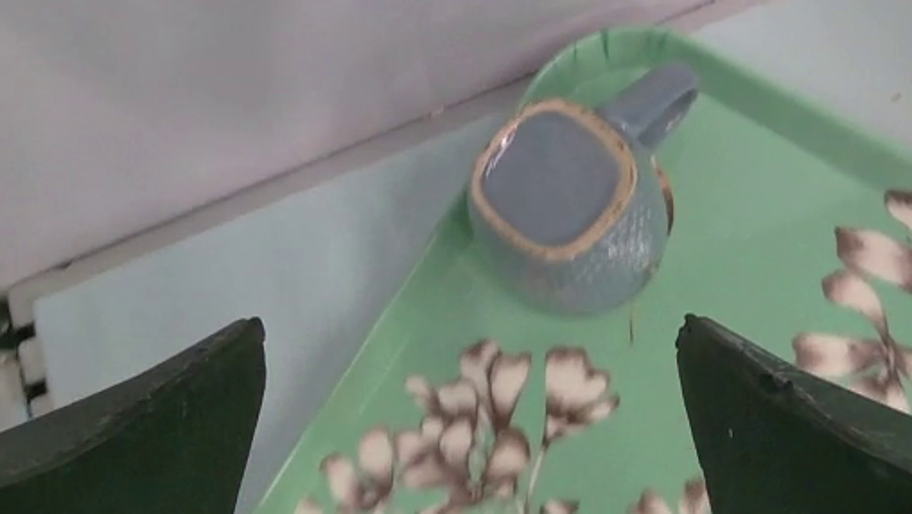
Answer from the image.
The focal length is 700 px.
Input: Range to the blue-grey mug?
Output: Roughly 19.3 cm
Input: What's the remaining forward stroke to the green floral tray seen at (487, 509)?
Output: Roughly 1.5 cm
Input: Work out how far left or right the blue-grey mug is from the claw.
Output: Right 2.7 cm
Input: Sideways, where's the green floral tray compared to the fingertips?
Output: Right 0.5 cm
